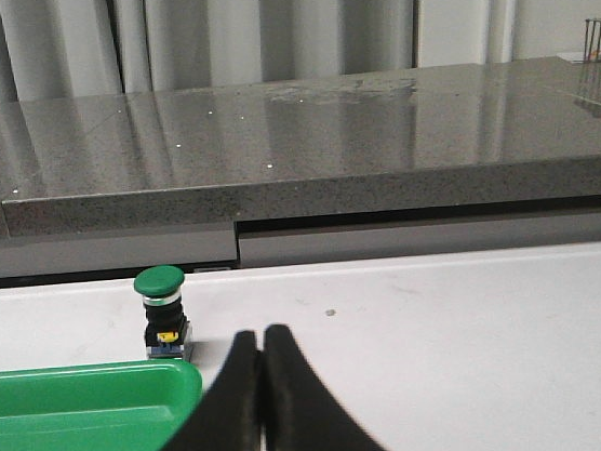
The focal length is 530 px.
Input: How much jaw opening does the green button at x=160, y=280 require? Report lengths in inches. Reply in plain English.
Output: Edge to edge, the green button at x=160, y=280 spans 1.4 inches.
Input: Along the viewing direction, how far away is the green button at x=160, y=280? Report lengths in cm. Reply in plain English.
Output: Along the camera's viewing axis, the green button at x=160, y=280 is 39.7 centimeters out.
